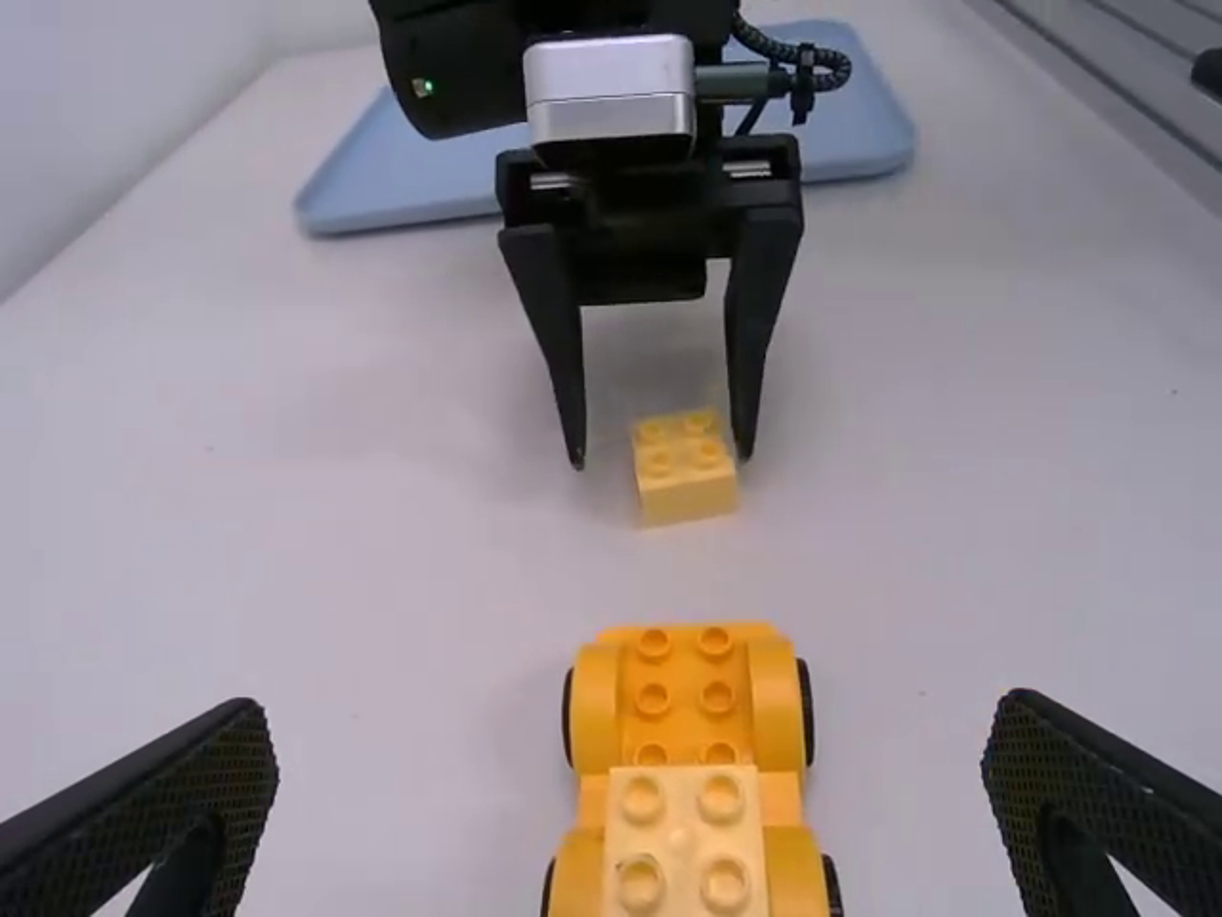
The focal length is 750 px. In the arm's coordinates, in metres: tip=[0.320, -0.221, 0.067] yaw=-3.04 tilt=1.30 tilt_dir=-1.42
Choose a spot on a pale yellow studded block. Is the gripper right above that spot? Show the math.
Pale yellow studded block: at (684, 831)
Where the gripper would land: (695, 906)
Offset right in the picture: about -0.001 m
Offset up in the picture: about 0.014 m
Picture right, in the arm's axes = (cos(yaw), sin(yaw)) = (cos(-3.04), sin(-3.04)) = (-0.995, -0.101)
Picture up, in the arm's axes = (-sin(yaw), cos(yaw)) = (0.101, -0.995)
Move = offset right * picture right + offset up * picture up = -0.001 * (-0.995, -0.101) + 0.014 * (0.101, -0.995) = (0.002, -0.014) m
Goal = tip + move = (0.320, -0.221) + (0.002, -0.014) = (0.322, -0.235) m
Distance to move = sqrt(0.002^2 + (-0.014)^2) = 0.014 m
Lined up (within 0.02 m)? 0.014 < 0.02, so yes
